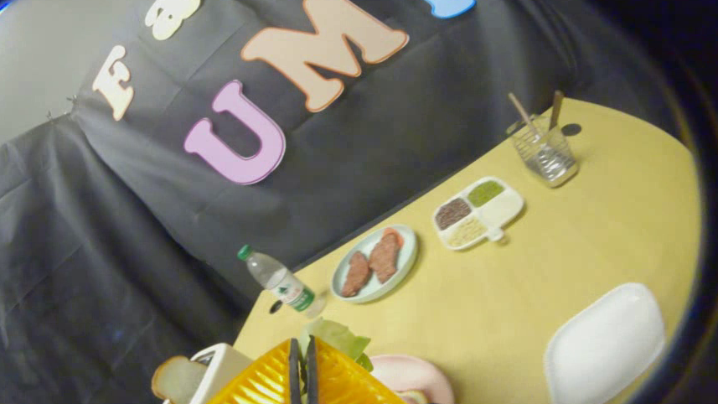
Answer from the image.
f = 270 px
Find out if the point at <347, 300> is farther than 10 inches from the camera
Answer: yes
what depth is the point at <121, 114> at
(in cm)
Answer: That's 71.5 centimeters.
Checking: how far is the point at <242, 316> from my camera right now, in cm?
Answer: The point at <242, 316> sits about 88.9 centimeters away.
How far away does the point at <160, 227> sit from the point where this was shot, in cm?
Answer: 84.5 centimeters from the camera.
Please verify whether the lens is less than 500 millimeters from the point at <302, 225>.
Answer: no
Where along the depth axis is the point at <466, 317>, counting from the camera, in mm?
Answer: I'd say 317 millimeters.
